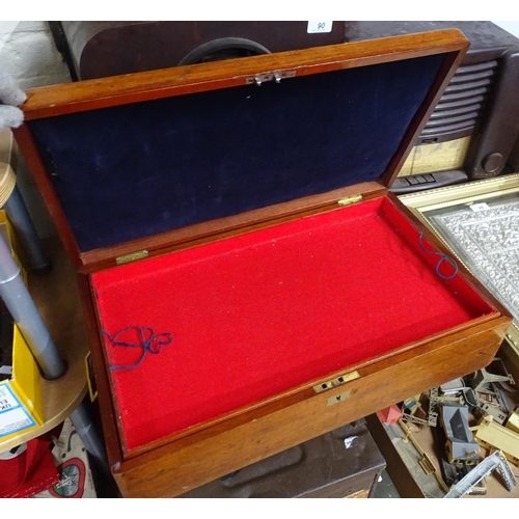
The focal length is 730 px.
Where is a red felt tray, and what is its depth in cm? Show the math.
Position in the image: (270, 313)
Edge pixels: (111, 360), (451, 267)
Apparent size = √((451 - 111)² + (360 - 267)²) = 352 px
Actual size ≈ 42.7 cm
Distance = focal length × actual size / apparent size = 730 × 42.7 / 352 = 88.6 cm
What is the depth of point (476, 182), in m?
1.117
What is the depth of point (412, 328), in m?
0.867
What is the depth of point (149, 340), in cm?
83.5
